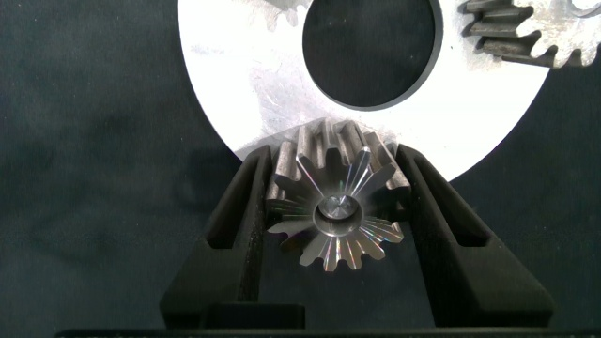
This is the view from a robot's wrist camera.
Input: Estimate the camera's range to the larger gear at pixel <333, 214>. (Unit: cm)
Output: 10.4 cm
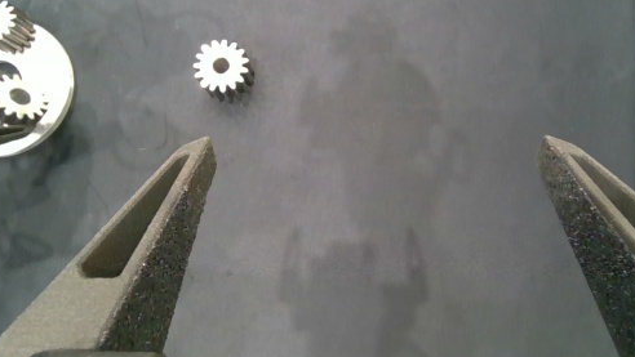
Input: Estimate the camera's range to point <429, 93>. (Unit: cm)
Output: 39.9 cm
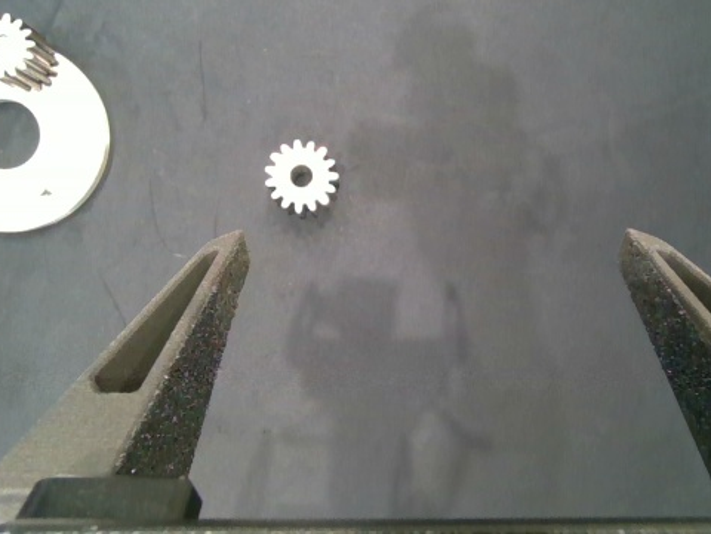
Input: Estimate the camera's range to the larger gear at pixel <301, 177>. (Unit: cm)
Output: 34.8 cm
